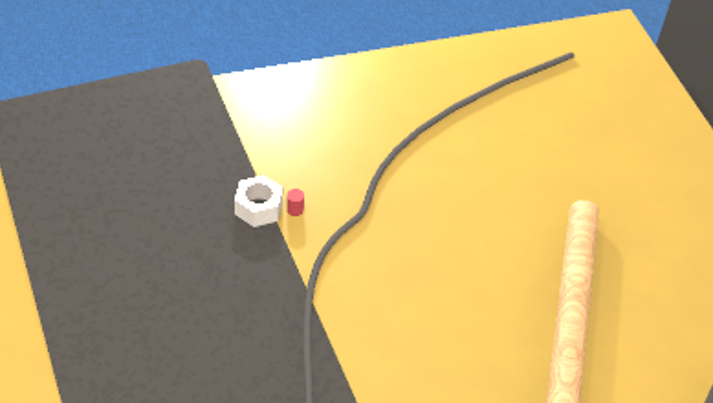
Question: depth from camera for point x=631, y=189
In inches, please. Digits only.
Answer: 43.6

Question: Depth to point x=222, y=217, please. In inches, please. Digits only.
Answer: 41.4

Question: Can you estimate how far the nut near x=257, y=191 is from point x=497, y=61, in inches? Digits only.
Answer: 12.0

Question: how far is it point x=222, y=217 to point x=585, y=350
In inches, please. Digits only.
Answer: 13.0

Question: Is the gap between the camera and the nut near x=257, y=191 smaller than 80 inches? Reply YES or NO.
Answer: YES

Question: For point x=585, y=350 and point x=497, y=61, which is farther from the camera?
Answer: point x=497, y=61

